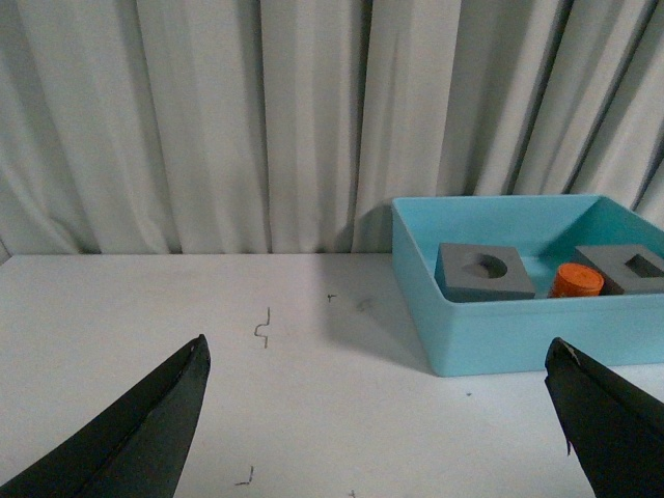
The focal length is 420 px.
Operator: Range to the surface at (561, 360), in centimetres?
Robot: about 9.3 centimetres
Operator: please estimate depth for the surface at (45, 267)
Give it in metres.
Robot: about 0.578 metres
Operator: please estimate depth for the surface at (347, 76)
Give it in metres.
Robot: about 0.478 metres
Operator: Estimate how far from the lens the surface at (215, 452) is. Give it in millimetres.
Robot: about 349 millimetres
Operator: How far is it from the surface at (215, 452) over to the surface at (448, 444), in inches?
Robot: about 7.9 inches
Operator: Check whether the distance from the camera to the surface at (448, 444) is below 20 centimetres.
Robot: no
